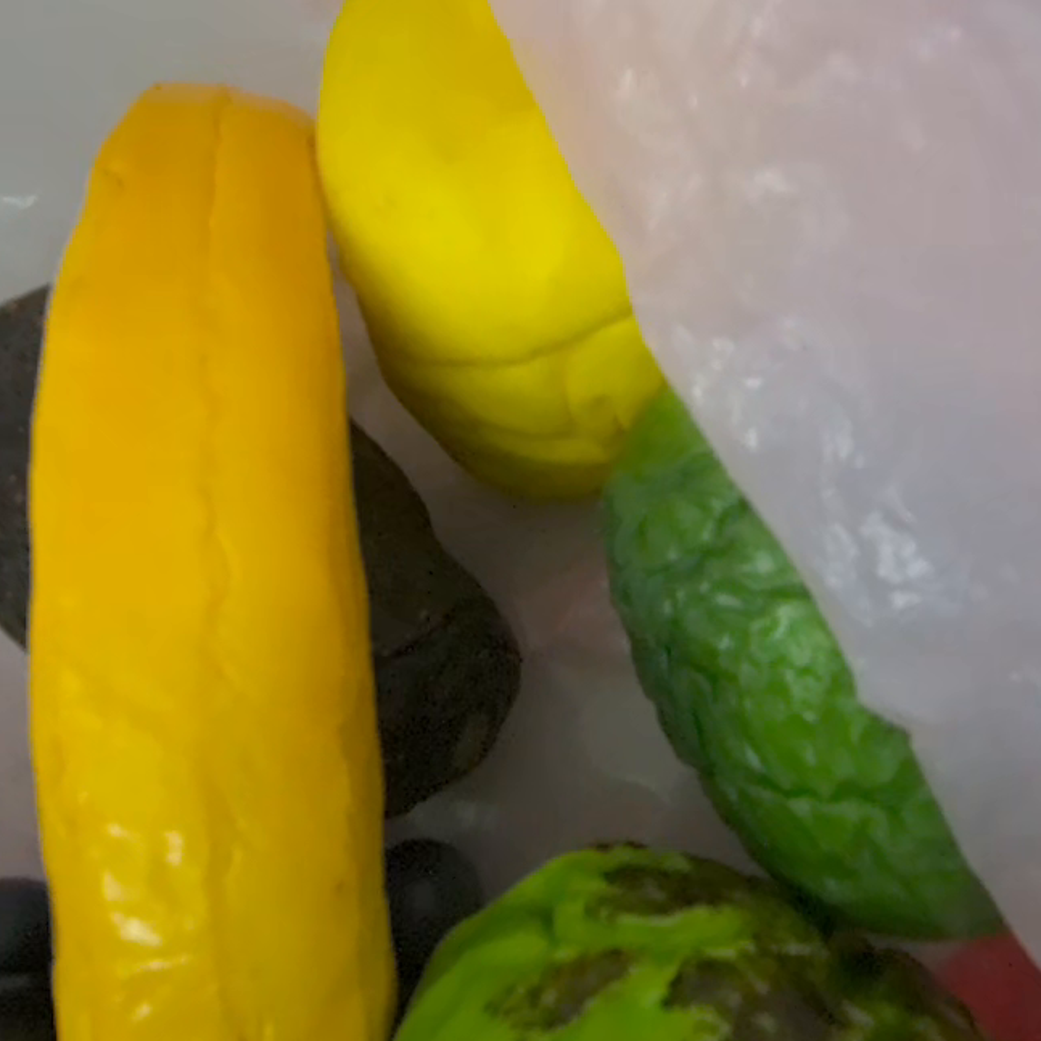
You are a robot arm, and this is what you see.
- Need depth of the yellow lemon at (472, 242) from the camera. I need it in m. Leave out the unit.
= 0.125
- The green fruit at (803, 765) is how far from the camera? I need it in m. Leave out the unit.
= 0.108
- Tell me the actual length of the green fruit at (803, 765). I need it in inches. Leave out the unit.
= 2.2
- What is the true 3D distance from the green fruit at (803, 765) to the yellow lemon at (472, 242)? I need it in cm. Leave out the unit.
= 6.8
